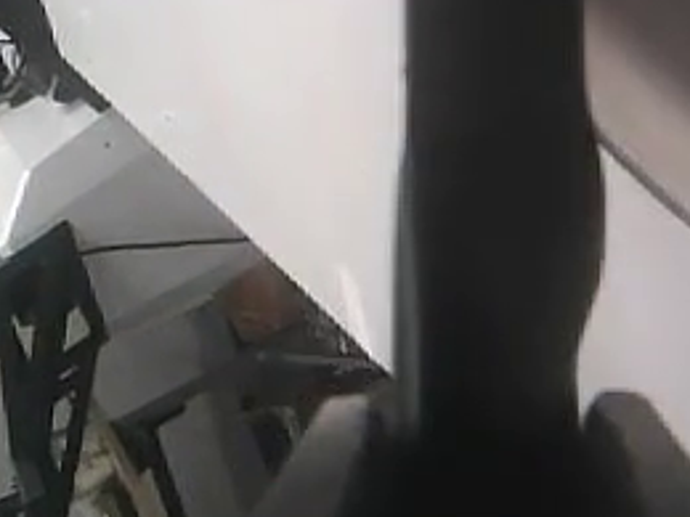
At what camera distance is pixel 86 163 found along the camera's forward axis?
5.266 feet

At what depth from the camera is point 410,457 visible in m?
0.103

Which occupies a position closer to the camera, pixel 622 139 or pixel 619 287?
pixel 622 139

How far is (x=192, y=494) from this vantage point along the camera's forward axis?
363.5cm

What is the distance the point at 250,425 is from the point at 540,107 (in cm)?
394.5

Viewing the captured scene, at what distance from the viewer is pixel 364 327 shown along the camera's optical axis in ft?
1.595

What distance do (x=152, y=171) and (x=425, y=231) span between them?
1514 mm

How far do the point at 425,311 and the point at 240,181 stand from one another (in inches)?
19.47

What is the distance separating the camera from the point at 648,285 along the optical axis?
26.6cm

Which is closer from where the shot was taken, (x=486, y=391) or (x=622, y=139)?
(x=486, y=391)

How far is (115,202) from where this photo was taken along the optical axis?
159.7cm

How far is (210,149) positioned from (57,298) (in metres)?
1.055

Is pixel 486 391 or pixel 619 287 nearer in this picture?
pixel 486 391

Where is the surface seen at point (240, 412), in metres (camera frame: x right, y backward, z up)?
(-0.309, -3.999, -0.457)

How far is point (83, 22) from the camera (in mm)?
850

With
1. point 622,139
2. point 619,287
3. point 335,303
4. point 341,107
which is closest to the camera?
point 622,139

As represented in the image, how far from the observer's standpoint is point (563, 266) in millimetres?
100

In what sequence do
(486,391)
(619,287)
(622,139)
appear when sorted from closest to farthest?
(486,391)
(622,139)
(619,287)

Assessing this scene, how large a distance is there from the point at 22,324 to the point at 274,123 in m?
1.226

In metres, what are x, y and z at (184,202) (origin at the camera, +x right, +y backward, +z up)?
(-0.195, -1.619, 0.069)

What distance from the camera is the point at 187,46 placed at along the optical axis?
23.27 inches

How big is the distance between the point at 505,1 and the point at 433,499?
3.9cm

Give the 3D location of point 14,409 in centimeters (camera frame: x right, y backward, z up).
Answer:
(-39.1, -162.4, -17.8)
